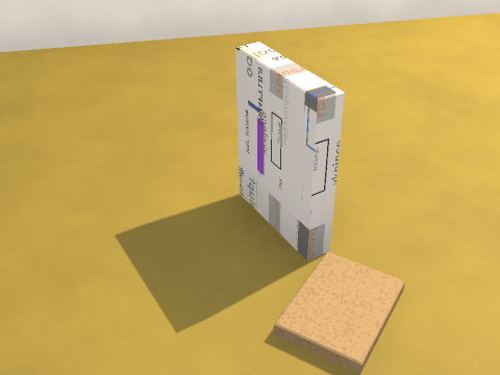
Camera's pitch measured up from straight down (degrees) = 54
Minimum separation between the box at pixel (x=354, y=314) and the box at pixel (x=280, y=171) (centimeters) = 0.6
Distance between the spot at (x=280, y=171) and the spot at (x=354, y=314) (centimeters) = 9.0
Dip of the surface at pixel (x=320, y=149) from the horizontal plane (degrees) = 90
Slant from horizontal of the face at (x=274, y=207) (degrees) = 90
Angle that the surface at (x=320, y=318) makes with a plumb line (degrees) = 90
